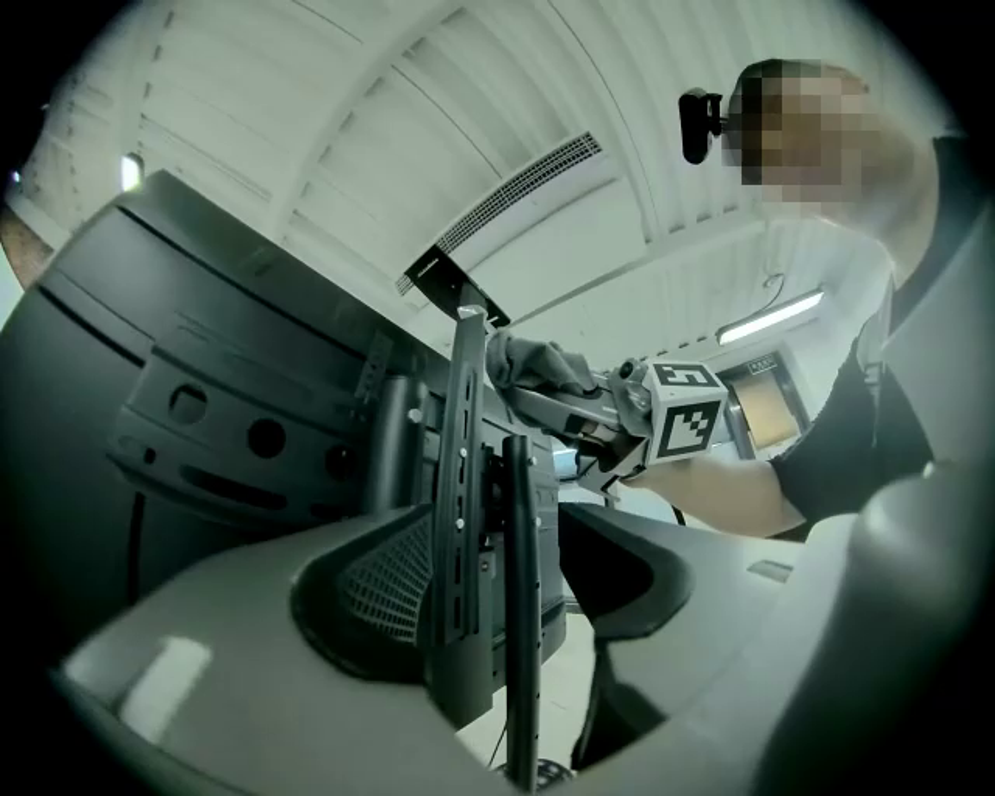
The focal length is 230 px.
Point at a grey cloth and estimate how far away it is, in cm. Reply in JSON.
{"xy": [516, 363], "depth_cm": 19.0}
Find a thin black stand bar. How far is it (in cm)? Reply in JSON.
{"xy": [523, 551], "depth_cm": 29.2}
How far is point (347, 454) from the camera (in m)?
0.20
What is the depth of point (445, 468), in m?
0.28
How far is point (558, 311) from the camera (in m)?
1.76
